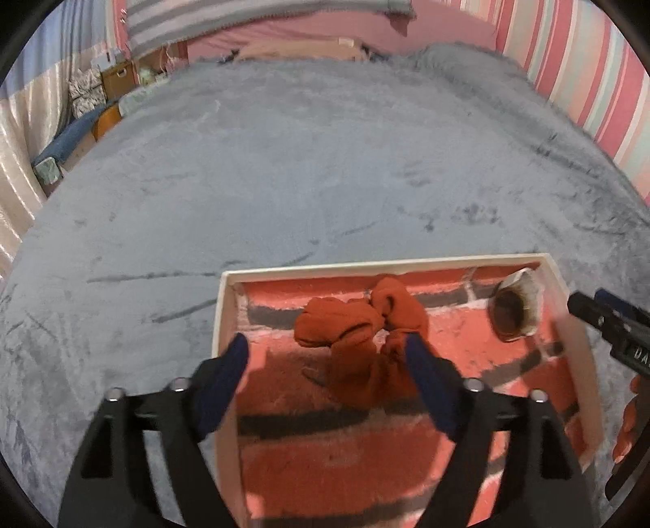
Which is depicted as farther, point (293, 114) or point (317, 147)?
point (293, 114)

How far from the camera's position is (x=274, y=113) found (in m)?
0.409

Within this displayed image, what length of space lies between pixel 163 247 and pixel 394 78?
0.910 meters

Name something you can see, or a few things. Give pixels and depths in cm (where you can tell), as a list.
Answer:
- striped pillow (243, 16)
- grey plush blanket (325, 162): 31.0 cm
- orange scrunchie (358, 337): 13.3 cm
- cream-rimmed tray (221, 325): 14.6 cm
- pink striped wall (588, 81)

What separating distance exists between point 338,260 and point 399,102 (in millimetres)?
519

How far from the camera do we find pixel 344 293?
196 mm

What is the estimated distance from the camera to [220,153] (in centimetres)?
32.1

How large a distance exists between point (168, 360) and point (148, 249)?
0.127 m

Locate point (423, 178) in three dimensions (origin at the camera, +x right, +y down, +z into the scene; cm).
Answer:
(13.1, -11.8, 30.4)

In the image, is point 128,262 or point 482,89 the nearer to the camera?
point 128,262

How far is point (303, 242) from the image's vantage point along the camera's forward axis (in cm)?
23.2

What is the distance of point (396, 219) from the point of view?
0.255 meters

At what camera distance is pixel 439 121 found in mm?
458

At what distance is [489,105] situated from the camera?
58.8 cm

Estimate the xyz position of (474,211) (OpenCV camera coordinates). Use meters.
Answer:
(0.191, -0.071, 0.276)

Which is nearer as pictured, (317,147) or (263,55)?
(317,147)

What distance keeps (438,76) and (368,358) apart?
124.6 centimetres

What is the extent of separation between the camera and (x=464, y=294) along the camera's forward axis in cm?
20.6
